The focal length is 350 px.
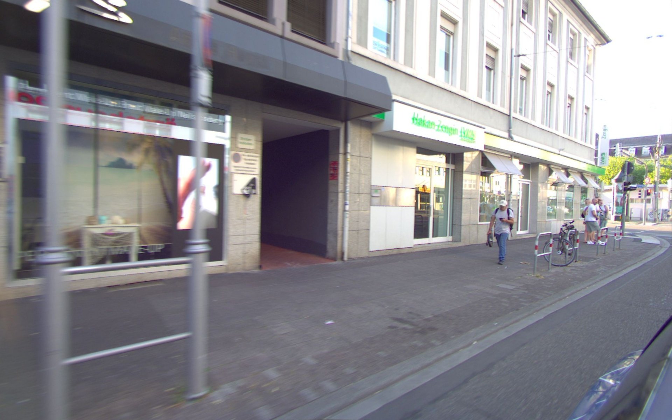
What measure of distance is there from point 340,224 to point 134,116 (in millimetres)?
4570

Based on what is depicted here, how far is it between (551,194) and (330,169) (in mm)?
13103

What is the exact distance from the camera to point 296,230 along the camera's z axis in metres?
9.32

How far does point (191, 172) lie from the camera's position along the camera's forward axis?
5963 mm

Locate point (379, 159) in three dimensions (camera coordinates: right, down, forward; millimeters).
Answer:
(1224, -1136, 8884)

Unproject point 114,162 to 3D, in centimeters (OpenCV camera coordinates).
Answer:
(-350, -67, 560)

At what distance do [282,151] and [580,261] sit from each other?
8430 millimetres

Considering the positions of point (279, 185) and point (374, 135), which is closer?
point (374, 135)

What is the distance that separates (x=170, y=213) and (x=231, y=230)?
1.06 meters

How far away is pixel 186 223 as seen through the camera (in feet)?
19.4

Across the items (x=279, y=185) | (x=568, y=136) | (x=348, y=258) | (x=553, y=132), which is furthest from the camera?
(x=568, y=136)

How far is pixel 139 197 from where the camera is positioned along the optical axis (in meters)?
5.88

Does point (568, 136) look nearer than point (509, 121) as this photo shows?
No

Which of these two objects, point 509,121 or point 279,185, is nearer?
point 279,185

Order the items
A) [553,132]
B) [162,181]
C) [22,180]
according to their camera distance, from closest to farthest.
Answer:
[22,180] → [162,181] → [553,132]

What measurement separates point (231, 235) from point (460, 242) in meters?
7.92

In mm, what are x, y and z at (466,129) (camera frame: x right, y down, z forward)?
(3892, -2122, 10025)

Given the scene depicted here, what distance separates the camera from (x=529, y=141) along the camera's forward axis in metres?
14.7

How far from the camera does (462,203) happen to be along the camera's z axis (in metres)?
11.5

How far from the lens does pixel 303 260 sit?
7764mm

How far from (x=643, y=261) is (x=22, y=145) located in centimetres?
1393

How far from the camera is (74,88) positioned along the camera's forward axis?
2.06 m

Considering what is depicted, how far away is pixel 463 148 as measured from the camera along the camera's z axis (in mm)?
11123
